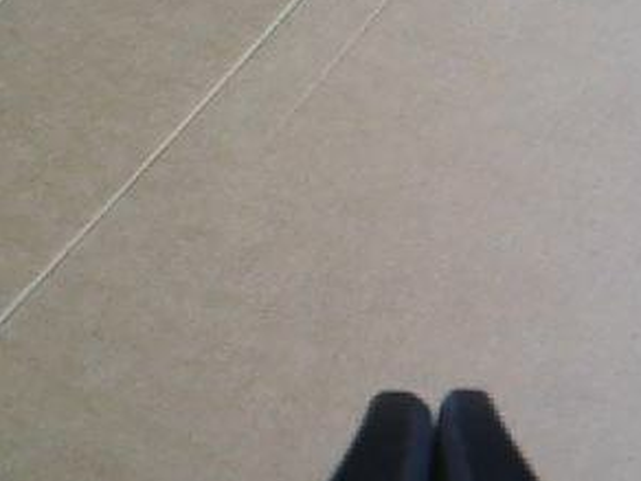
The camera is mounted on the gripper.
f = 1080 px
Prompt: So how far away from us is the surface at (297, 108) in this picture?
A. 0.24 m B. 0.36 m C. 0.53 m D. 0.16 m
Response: B. 0.36 m

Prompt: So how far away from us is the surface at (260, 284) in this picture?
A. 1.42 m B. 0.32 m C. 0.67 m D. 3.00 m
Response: B. 0.32 m

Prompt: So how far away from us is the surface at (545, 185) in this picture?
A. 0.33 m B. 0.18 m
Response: A. 0.33 m

